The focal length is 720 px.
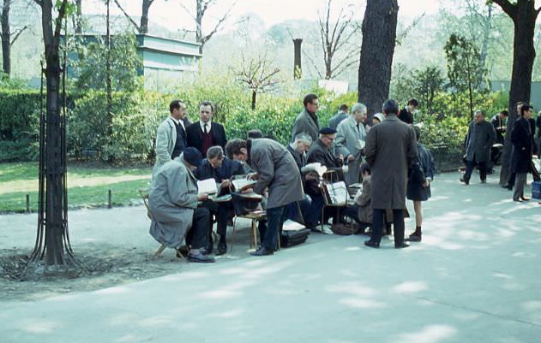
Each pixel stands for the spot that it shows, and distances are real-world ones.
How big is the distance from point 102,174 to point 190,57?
36.7 feet

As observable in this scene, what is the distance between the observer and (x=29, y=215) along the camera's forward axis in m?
13.3

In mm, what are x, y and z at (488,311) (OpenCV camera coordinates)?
(2145, 1385, 7027)

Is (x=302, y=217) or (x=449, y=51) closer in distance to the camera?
(x=302, y=217)

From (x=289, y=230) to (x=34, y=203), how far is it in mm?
6393

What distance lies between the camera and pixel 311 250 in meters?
10.3

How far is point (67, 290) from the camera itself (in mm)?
8288

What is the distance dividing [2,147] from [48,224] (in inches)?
688

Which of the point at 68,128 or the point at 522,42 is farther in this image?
the point at 68,128

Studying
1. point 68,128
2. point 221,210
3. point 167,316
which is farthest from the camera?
point 68,128

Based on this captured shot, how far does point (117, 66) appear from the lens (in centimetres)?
2248

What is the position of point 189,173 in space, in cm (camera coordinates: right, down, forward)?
(-108, 2, 966)

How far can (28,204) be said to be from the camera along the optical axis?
44.9ft

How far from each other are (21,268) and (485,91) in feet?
57.9

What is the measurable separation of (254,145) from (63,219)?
2718 millimetres

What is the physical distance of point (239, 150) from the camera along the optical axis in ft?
32.7

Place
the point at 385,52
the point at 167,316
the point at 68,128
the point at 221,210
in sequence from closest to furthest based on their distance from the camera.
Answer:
the point at 167,316 < the point at 221,210 < the point at 385,52 < the point at 68,128

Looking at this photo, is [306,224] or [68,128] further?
[68,128]

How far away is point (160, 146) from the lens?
1156 cm

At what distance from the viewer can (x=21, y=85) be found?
3567 centimetres

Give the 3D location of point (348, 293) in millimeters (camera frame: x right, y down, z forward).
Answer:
(842, 1322, 7725)

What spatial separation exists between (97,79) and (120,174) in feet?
12.0

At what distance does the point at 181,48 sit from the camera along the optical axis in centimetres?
2999
